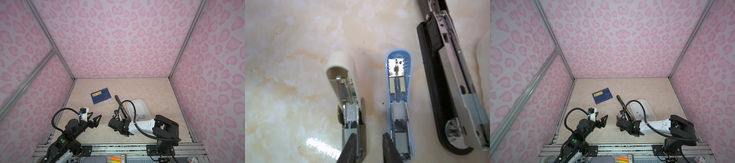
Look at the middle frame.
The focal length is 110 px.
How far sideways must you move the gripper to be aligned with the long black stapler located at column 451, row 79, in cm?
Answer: right 8.7 cm
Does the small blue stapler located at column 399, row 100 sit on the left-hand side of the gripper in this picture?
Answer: no
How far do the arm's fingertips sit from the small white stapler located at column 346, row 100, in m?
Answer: around 0.039 m
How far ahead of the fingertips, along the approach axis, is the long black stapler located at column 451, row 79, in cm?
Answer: around 3.9 cm
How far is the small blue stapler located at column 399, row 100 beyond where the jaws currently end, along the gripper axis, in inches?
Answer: around 1.4 in
